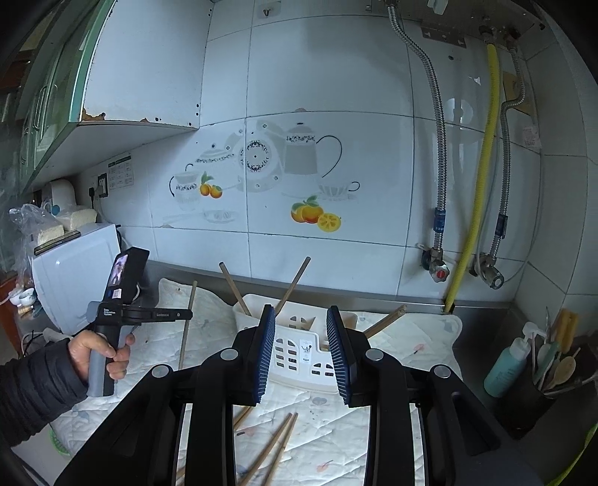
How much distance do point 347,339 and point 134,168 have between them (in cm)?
74.0

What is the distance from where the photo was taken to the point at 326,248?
18.25 inches

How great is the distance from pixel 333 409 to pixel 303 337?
0.147m

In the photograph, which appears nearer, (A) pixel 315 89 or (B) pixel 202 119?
(A) pixel 315 89

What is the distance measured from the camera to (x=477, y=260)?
1.173 feet

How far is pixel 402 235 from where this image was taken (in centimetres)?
41.2

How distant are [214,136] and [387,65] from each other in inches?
15.53

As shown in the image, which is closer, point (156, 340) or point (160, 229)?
point (156, 340)

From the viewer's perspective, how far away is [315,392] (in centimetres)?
35.3

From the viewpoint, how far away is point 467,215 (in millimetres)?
357

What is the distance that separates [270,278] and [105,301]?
0.361m

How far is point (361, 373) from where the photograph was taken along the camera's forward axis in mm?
75

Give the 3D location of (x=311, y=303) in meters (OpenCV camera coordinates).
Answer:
(0.028, 0.106, 0.487)

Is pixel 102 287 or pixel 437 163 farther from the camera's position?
pixel 102 287

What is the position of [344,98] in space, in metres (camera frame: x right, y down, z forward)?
(0.087, -0.290, 0.351)

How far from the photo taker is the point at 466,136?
1.004ft

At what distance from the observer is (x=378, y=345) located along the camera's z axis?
1.490 ft

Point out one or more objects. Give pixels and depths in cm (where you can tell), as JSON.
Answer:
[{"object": "tiled wall", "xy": [336, 168], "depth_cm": 40.4}, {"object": "white appliance", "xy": [70, 269]}, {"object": "holder", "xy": [299, 359], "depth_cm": 33.8}, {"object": "cloth", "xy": [410, 336], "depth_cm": 43.3}, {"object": "teal bottle", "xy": [506, 370]}]
